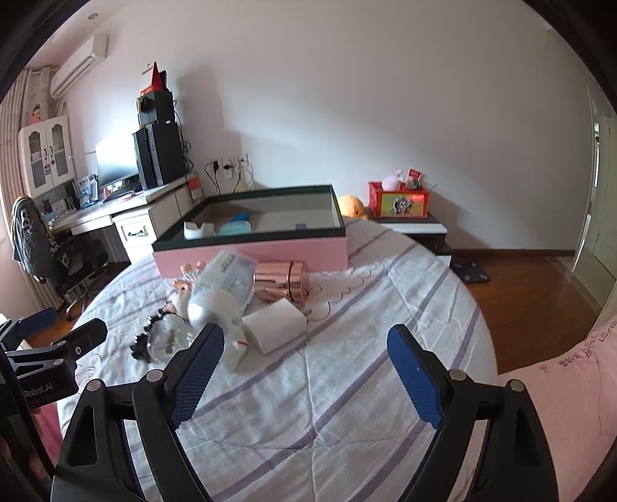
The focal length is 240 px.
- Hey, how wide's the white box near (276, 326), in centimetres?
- Looks like 5.0 cm.
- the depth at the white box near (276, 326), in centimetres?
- Approximately 20.4 cm.
